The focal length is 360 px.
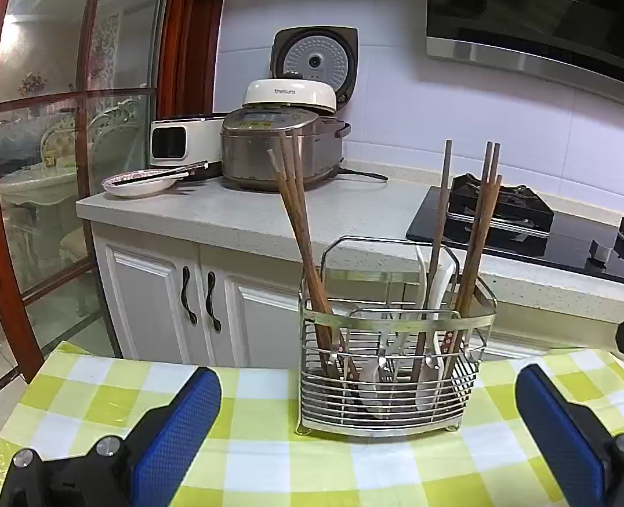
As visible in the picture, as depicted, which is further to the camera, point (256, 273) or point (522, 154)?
point (522, 154)

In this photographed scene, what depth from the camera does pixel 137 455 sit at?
0.072 metres

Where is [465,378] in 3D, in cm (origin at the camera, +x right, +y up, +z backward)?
(13.4, -11.2, -28.3)

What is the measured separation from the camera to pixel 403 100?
93.6 cm

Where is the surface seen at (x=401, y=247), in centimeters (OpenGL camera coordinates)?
(12.7, 0.9, -50.0)

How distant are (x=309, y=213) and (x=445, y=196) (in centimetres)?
37.8

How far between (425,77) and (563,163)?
466 millimetres

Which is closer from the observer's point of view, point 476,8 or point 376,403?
point 376,403

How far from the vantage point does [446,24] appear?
0.710 metres

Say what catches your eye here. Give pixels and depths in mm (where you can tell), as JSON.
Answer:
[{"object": "yellow-green checked tablecloth", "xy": [312, 503], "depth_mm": 239}, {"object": "steel wire utensil caddy", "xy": [391, 352]}, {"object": "plate", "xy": [138, 187], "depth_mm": 736}, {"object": "white counter", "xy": [254, 212], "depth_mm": 646}]

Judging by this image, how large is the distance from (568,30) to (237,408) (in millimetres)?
999

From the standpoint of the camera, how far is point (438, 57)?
0.802 metres

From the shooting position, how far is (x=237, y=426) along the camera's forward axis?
316 mm

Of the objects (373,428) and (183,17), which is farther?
(183,17)

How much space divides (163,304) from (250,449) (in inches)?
21.36

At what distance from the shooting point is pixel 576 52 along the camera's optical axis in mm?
599

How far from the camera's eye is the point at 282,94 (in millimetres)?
717

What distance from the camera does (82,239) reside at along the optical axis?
3.111 feet
